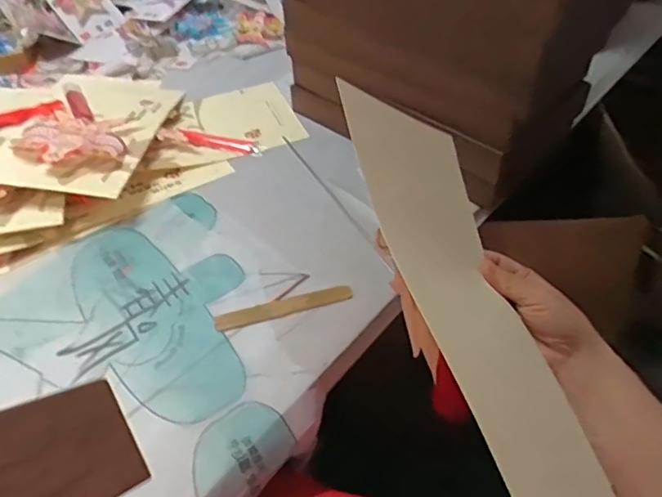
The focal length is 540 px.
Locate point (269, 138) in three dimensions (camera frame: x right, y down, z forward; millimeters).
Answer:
(-91, -162, 798)

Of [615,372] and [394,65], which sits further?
[394,65]

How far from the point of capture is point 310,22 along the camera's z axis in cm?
69.9

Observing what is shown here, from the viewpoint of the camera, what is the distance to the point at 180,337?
556 mm

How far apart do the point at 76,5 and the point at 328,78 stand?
0.652 metres

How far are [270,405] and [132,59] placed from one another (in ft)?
2.428

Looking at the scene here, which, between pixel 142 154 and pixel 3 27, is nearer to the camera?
pixel 142 154

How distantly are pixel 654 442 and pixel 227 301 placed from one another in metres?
0.407

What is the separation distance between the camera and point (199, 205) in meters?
0.693

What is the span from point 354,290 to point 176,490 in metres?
0.253

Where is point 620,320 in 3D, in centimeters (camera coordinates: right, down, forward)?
(62.5, 15.4, 116.5)

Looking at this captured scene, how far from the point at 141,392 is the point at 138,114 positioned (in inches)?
17.68

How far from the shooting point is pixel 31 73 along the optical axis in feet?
3.100

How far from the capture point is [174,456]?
18.50 inches

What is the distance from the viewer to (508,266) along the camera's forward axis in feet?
1.453

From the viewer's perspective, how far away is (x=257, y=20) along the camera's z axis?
1.023m

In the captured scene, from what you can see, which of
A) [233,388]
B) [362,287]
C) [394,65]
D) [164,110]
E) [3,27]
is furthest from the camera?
[3,27]

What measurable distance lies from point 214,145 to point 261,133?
0.075 m

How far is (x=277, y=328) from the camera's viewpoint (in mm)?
552

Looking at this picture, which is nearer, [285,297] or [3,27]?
[285,297]

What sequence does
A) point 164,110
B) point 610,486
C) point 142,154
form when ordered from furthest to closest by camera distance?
point 164,110, point 142,154, point 610,486

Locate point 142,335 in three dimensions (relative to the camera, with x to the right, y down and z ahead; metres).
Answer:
(-0.196, 0.090, 0.561)

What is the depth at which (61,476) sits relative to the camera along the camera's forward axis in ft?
0.596
